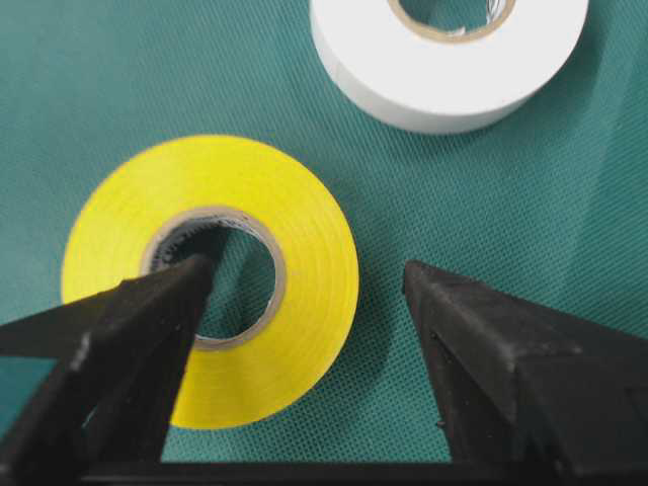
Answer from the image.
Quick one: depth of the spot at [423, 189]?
I'd estimate 0.189 m.
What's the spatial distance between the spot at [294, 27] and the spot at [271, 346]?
It's about 0.095 m.
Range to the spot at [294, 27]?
About 0.194 m from the camera.
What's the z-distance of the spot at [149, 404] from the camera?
Maybe 0.123 m.
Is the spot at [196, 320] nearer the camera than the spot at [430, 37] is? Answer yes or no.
yes
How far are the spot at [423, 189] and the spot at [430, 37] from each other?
Roughly 0.042 m in a straight line.
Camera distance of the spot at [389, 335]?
I'd estimate 0.184 m.
